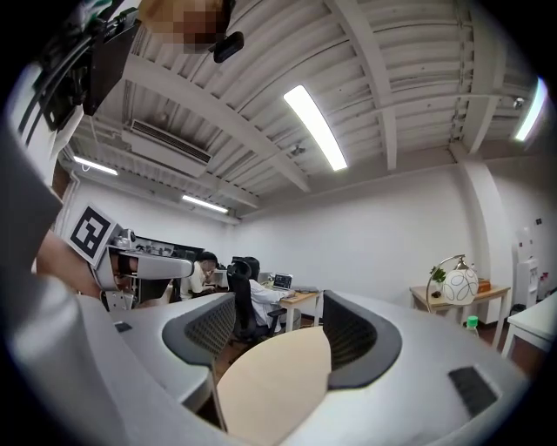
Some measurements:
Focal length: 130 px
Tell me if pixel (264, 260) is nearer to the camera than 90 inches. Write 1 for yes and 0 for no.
0

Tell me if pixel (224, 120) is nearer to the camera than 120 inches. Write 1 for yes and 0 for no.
1

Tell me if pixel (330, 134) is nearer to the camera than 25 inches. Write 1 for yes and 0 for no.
0

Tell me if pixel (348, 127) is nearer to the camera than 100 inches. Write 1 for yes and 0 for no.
1

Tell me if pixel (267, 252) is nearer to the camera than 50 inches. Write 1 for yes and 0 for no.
0

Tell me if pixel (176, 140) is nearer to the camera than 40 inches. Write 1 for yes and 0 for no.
0

